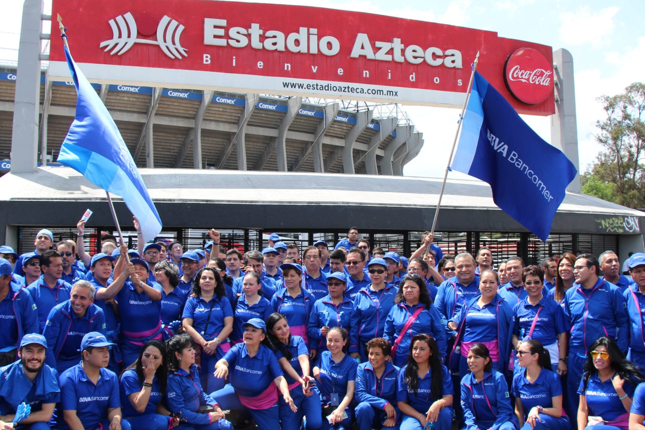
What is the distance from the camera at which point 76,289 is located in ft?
17.4

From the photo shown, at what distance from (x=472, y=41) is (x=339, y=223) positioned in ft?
29.4

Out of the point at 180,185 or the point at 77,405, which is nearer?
the point at 77,405

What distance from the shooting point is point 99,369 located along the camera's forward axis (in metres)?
4.94

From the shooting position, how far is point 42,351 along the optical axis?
465 centimetres

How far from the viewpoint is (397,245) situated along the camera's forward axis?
15243mm

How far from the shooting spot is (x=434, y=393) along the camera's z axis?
5663 mm

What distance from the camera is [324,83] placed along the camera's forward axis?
17.5 meters

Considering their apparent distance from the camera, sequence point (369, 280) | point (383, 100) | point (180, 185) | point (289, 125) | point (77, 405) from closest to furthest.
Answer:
point (77, 405) → point (369, 280) → point (180, 185) → point (383, 100) → point (289, 125)

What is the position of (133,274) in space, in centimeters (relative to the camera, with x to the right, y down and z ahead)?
(-187, 59, 578)

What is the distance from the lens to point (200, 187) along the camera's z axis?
14.6 meters

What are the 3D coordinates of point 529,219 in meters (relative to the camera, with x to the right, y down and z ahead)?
(2.55, 0.06, 7.43)

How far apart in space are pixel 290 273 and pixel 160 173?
10.5 m

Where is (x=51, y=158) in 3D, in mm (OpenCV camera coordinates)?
(-16587, -3438, 35678)

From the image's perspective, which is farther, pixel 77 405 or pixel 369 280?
pixel 369 280

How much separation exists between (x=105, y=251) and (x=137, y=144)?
95.5 feet

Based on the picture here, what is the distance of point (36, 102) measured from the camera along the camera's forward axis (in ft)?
49.7

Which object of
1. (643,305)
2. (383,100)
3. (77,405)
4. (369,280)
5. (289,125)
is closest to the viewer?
(77,405)

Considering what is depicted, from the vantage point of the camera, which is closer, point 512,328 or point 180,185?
point 512,328

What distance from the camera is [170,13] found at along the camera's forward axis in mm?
16237

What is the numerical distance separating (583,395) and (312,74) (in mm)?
13705

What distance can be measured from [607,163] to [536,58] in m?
27.7

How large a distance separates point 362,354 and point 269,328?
1.22 m
